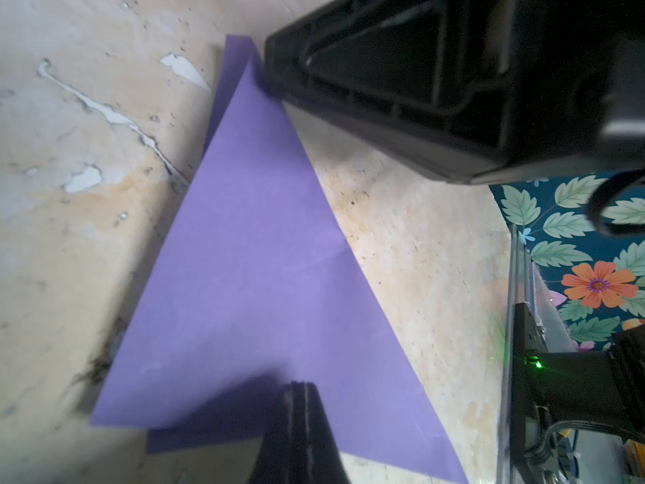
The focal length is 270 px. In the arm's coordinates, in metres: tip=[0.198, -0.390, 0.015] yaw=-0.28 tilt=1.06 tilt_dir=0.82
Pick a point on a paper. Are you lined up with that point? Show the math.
Paper: at (254, 272)
Spot straight below the gripper: (288, 394)
Offset right in the picture ≈ -0.022 m
Offset up in the picture ≈ 0.038 m
Picture right, in the arm's axes = (cos(yaw), sin(yaw)) = (cos(-0.28), sin(-0.28)) = (0.961, -0.276)
Picture up, in the arm's axes = (-sin(yaw), cos(yaw)) = (0.276, 0.961)
Move = offset right × picture right + offset up × picture up = -0.022 × (0.961, -0.276) + 0.038 × (0.276, 0.961) = (-0.011, 0.043) m
New position = tip + move = (0.198, -0.390) + (-0.011, 0.043) = (0.187, -0.347) m
Distance to move = √((-0.011)² + 0.043²) = 0.044 m
Lined up (within 0.02 m)? 0.044 ≥ 0.02, so no
